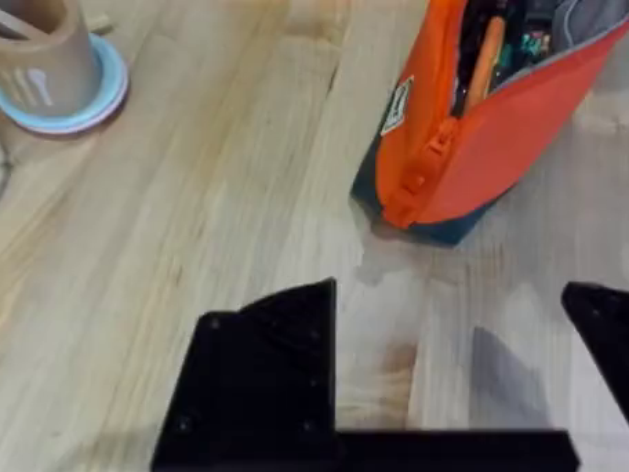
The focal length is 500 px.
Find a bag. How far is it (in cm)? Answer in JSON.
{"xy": [444, 160], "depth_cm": 25.1}
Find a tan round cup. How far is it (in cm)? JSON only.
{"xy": [46, 71], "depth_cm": 28.2}
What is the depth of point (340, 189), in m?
0.328
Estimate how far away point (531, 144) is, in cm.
28.0
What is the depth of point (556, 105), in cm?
26.8
